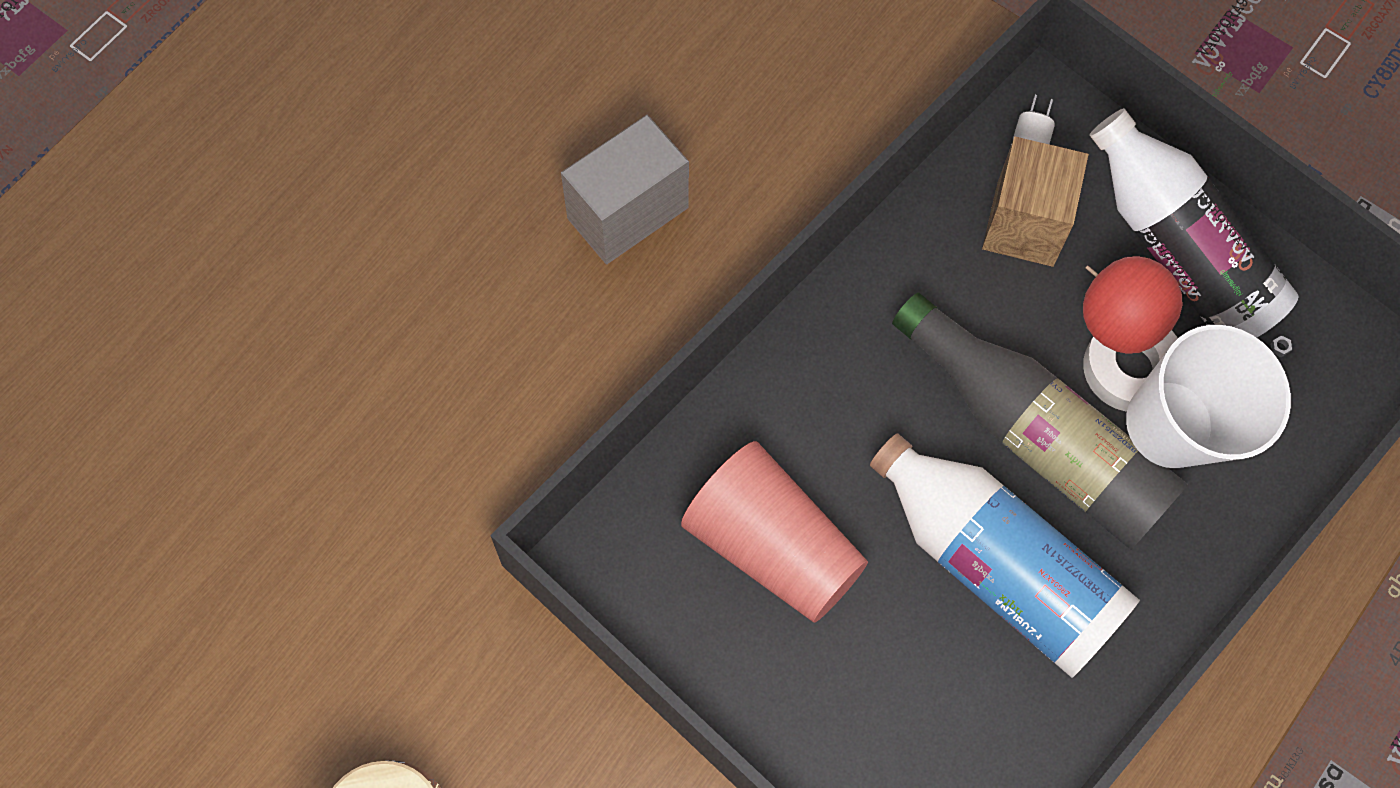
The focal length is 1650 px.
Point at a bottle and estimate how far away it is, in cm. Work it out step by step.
Location: (1047, 425)
Edge pixels: (903, 305), (1159, 517)
Span in pixels = √((1159 - 903)² + (517 - 305)²) = 332 px
Physical span ≈ 23.0 cm
Depth = focal length · physical span / span in pixels = 1650 · 23.0 / 332 = 114.3 cm
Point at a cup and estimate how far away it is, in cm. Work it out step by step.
Location: (774, 533)
Edge pixels: (712, 476), (836, 601)
Span in pixels = √((836 - 712)² + (601 - 476)²) = 176 px
Physical span ≈ 11.6 cm
Depth = focal length · physical span / span in pixels = 1650 · 11.6 / 176 = 108.8 cm
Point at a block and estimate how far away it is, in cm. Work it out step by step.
Location: (626, 189)
Edge pixels: (573, 225), (679, 152)
Span in pixels = √((679 - 573)² + (225 - 152)²) = 129 px
Physical span ≈ 9.9 cm
Depth = focal length · physical span / span in pixels = 1650 · 9.9 / 129 = 126.6 cm
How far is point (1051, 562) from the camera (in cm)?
109.3
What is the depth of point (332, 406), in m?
1.206
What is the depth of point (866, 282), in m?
1.242
